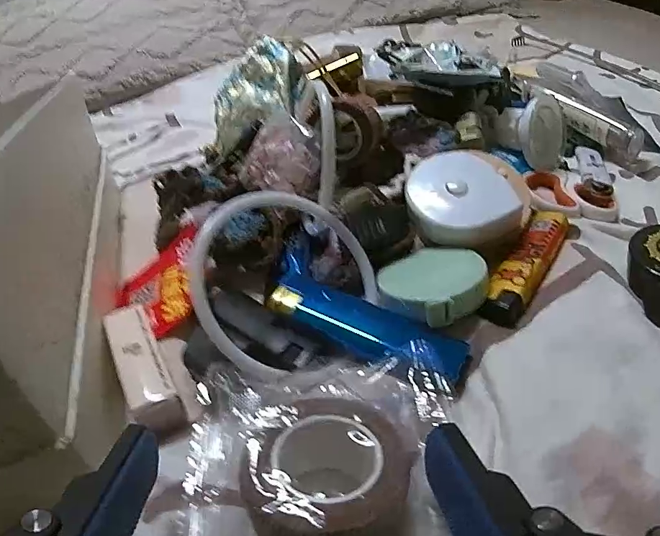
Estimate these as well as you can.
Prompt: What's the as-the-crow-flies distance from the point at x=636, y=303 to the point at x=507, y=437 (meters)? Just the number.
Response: 0.087

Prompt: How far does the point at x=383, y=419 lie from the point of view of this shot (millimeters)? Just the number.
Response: 111

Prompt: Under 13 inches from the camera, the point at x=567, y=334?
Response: Yes.

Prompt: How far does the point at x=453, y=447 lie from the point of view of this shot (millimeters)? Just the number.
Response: 96

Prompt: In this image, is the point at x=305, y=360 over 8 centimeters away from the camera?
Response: Yes.

